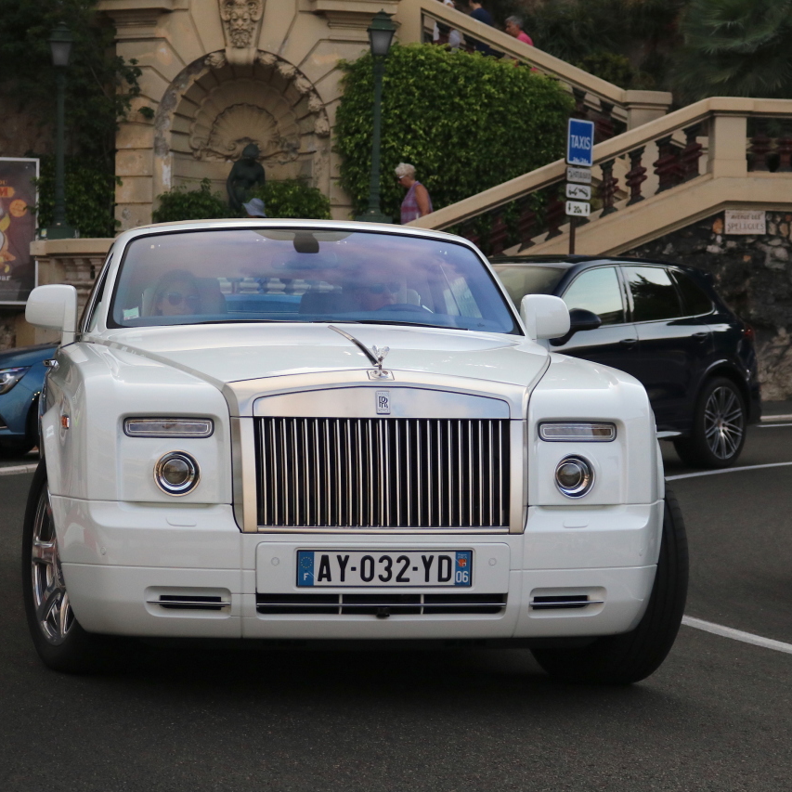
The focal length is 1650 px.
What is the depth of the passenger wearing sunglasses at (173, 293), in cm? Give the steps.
Edges: (153, 295), (200, 295)
True size ~ 18.2 cm
Size in pixels = 200 - 153 = 47 px
Depth = focal length * true size / size in pixels = 1650 * 18.2 / 47 = 638.9 cm
